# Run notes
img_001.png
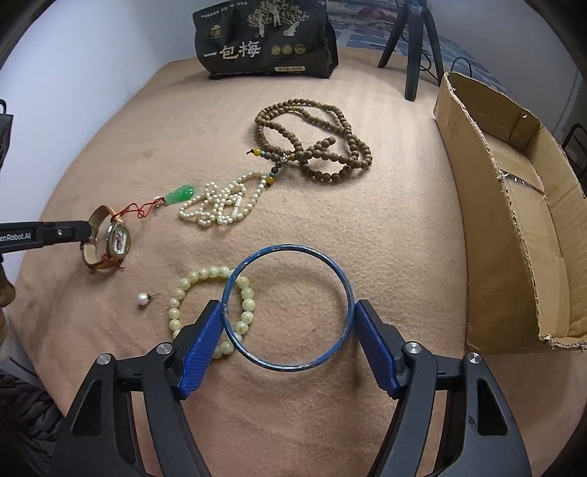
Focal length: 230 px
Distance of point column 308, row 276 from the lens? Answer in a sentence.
In camera coordinates, point column 308, row 276 has a depth of 13.3 centimeters.
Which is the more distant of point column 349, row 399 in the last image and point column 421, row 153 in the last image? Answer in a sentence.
Looking at point column 349, row 399 in the last image and point column 421, row 153 in the last image, the one further back is point column 421, row 153 in the last image.
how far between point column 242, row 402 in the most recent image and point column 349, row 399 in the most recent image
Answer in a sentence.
The actual distance between point column 242, row 402 in the most recent image and point column 349, row 399 in the most recent image is close to 6.0 centimeters.
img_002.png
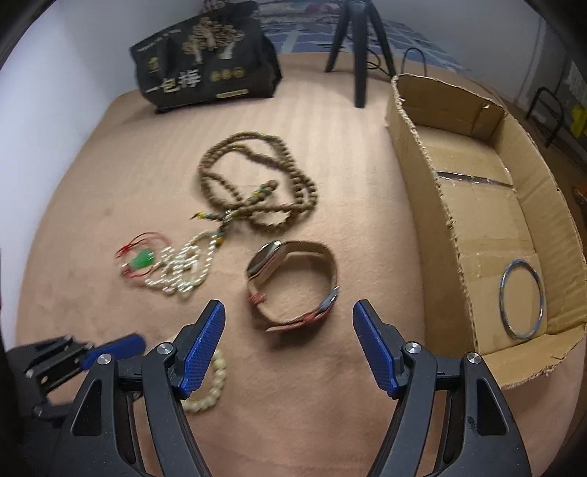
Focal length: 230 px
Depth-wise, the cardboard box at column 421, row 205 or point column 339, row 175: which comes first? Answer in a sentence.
In the depth comparison of the cardboard box at column 421, row 205 and point column 339, row 175, the closer one is the cardboard box at column 421, row 205.
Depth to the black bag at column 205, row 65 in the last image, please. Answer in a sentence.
Measured from the camera, the black bag at column 205, row 65 in the last image is 23.0 centimeters away.
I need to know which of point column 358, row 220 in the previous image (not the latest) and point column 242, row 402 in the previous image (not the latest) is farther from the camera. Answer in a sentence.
Between point column 358, row 220 in the previous image (not the latest) and point column 242, row 402 in the previous image (not the latest), the object deeper in the scene is point column 358, row 220 in the previous image (not the latest).
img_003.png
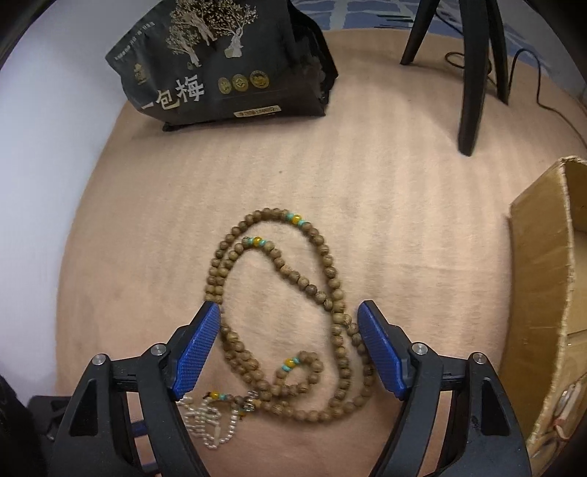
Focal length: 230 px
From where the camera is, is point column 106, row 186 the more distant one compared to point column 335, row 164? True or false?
True
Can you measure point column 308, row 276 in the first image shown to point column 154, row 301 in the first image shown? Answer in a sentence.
The 3D distance between point column 308, row 276 in the first image shown and point column 154, row 301 in the first image shown comes to 11.1 centimeters.
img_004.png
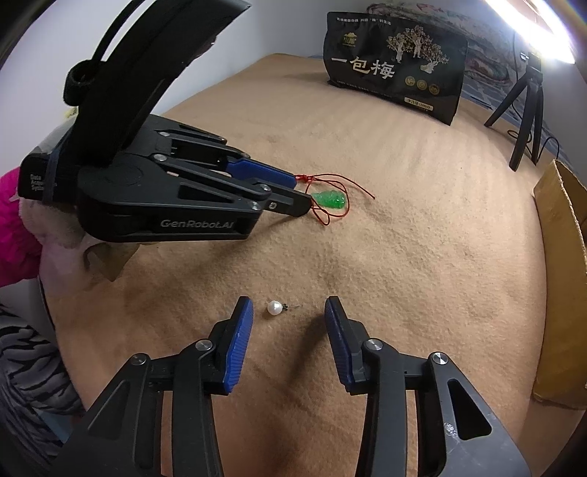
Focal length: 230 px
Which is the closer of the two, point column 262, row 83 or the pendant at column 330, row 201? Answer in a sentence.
Between point column 262, row 83 and the pendant at column 330, row 201, the one that comes first in depth is the pendant at column 330, row 201.
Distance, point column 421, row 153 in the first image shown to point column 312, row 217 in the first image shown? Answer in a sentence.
Measured in 3D, the distance from point column 421, row 153 in the first image shown to point column 312, row 217 in the first image shown is 12.6 centimeters.
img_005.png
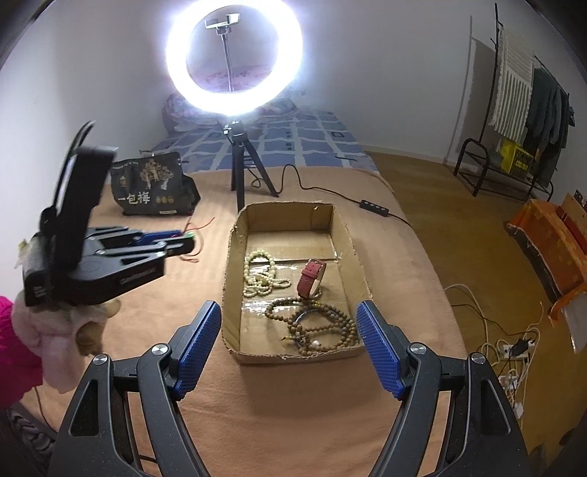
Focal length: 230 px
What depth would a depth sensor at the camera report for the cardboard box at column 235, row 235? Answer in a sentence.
The scene depth at the cardboard box at column 235, row 235 is 34.8 centimeters.
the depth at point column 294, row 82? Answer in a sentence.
From the viewpoint of this photo, point column 294, row 82 is 91.6 centimeters away.
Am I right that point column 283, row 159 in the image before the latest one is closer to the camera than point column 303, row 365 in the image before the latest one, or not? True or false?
False
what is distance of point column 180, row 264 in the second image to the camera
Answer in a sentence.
In camera coordinates, point column 180, row 264 in the second image has a depth of 16.8 centimeters.
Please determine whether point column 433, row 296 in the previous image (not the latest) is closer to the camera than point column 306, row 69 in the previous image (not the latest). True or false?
True
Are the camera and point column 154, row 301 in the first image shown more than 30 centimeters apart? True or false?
False
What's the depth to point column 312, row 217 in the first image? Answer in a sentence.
Measured from the camera, point column 312, row 217 in the first image is 15.1 centimeters away.
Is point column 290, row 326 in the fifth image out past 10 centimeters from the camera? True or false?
True
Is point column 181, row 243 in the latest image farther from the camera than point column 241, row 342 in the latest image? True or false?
False
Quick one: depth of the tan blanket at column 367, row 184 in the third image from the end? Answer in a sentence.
The camera's distance to the tan blanket at column 367, row 184 in the third image from the end comes out to 13.5 centimeters.
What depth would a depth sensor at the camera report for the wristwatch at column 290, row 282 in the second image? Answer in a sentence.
Measured from the camera, the wristwatch at column 290, row 282 in the second image is 15.3 centimeters away.
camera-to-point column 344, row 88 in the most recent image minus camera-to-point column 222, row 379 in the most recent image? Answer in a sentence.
The depth of point column 344, row 88 in the most recent image minus the depth of point column 222, row 379 in the most recent image comes out to 105.6 centimeters.
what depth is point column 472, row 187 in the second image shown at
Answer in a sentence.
Point column 472, row 187 in the second image shown is at a depth of 16.0 centimeters.
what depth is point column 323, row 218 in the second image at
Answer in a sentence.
The image puts point column 323, row 218 in the second image at a depth of 17.0 centimeters.
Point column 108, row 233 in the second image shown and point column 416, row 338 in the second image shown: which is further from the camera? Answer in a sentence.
Between point column 108, row 233 in the second image shown and point column 416, row 338 in the second image shown, the object deeper in the scene is point column 108, row 233 in the second image shown.
